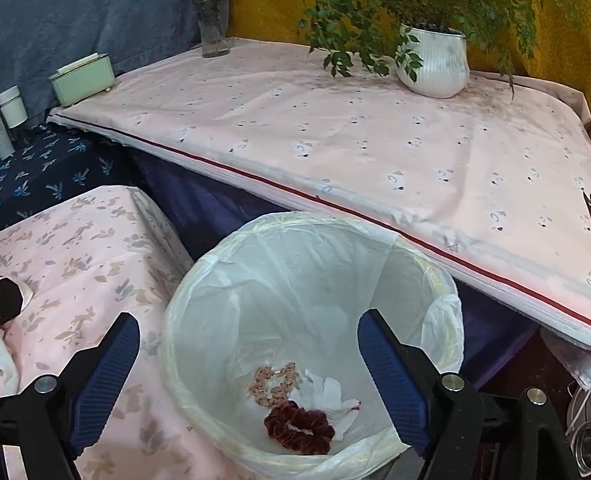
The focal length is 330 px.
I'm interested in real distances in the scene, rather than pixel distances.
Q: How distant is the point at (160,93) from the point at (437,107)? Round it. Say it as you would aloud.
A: Sixty-two centimetres.
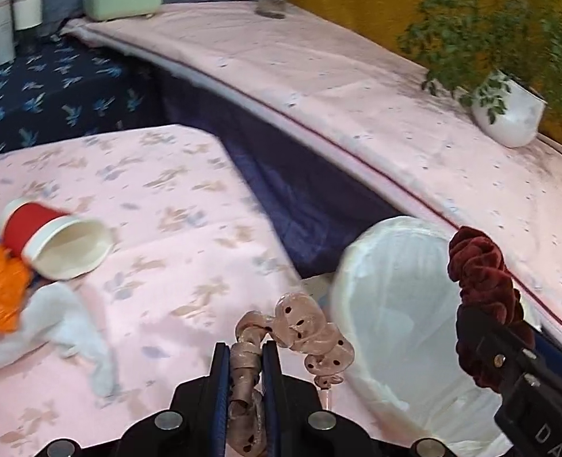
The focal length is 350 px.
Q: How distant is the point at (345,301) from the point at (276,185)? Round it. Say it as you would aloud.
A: Forty-nine centimetres.
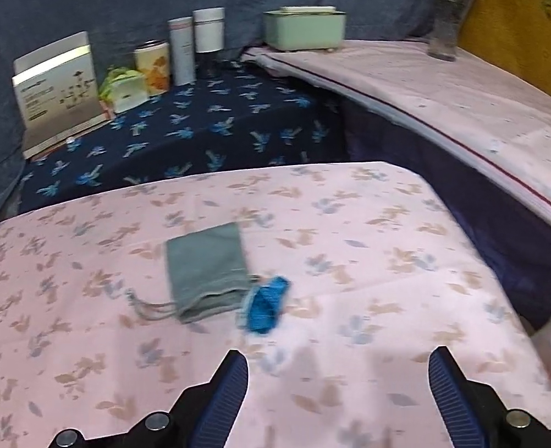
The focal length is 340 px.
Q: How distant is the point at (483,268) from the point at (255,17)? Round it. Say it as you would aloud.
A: Eighty-nine centimetres.
